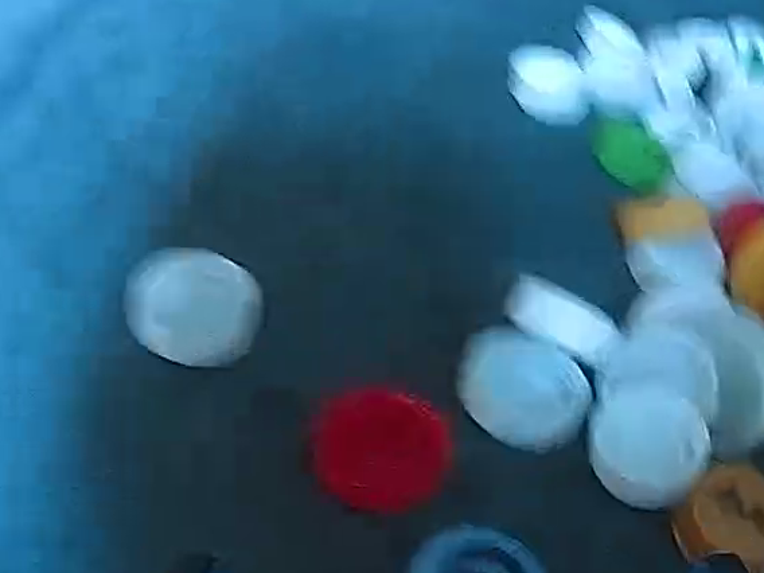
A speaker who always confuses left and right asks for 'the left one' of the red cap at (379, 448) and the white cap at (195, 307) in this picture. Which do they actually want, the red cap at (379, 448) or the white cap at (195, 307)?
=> the red cap
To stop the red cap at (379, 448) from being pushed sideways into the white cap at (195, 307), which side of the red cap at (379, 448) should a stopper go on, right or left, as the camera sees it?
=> left
